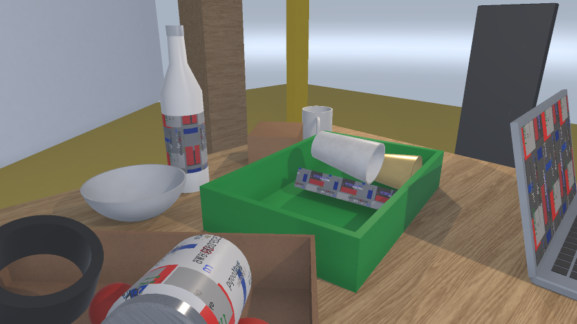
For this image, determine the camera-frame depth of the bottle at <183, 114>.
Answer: The distance between the camera and the bottle at <183, 114> comes out to 671 mm.
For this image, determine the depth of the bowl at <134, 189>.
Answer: The distance between the camera and the bowl at <134, 189> comes out to 694 mm.
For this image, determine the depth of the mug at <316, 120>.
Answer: The distance between the camera and the mug at <316, 120> comes out to 963 mm.
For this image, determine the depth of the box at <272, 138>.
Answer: The distance between the camera and the box at <272, 138> comes out to 819 mm.
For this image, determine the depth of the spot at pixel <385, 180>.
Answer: The distance between the camera and the spot at pixel <385, 180> comes out to 705 mm.
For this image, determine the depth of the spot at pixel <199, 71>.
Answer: The distance between the camera and the spot at pixel <199, 71> comes out to 2709 mm.
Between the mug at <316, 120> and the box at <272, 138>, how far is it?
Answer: The Euclidean distance from the box at <272, 138> to the mug at <316, 120> measures 187 mm.
